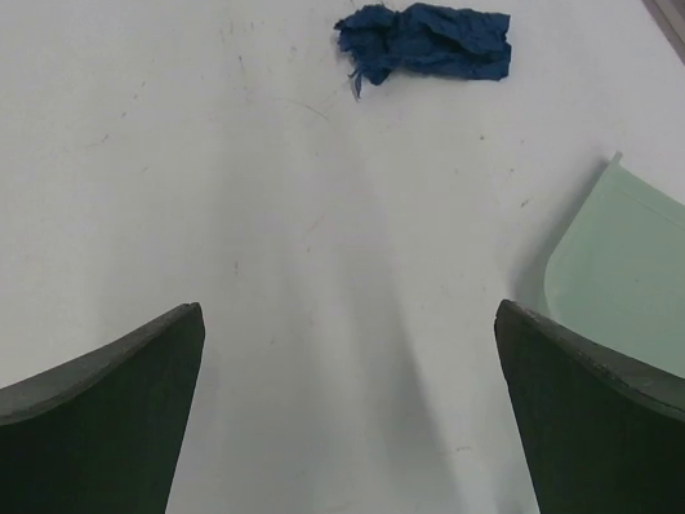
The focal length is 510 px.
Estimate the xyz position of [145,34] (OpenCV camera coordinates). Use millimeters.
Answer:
(-135, -153, 346)

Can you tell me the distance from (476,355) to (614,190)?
12.6 centimetres

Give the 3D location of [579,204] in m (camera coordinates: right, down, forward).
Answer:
(0.131, -0.029, 0.276)

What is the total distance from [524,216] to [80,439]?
0.24 metres

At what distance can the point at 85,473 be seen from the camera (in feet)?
0.28

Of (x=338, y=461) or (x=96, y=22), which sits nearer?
(x=338, y=461)

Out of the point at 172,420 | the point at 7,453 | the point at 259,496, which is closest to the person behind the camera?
the point at 7,453

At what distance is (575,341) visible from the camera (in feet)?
0.36

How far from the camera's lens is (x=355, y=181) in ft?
0.95

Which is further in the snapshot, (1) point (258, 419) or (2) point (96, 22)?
(2) point (96, 22)

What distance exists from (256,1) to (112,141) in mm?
141

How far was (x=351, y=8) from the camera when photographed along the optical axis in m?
0.35

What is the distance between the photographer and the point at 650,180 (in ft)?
0.92

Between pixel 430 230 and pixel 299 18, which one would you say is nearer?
pixel 430 230

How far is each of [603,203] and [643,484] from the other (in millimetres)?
233

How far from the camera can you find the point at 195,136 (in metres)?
0.31

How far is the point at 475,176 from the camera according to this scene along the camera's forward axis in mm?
286

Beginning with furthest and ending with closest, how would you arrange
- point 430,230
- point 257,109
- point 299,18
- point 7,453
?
point 299,18 > point 257,109 > point 430,230 > point 7,453

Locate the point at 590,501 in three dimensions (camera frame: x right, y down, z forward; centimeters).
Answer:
(4.5, 4.5, 9.1)

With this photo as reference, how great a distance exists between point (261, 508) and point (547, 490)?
15.0 cm

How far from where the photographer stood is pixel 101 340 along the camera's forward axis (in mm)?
258

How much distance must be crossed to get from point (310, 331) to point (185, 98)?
17.4 cm

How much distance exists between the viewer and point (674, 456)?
6.6 cm
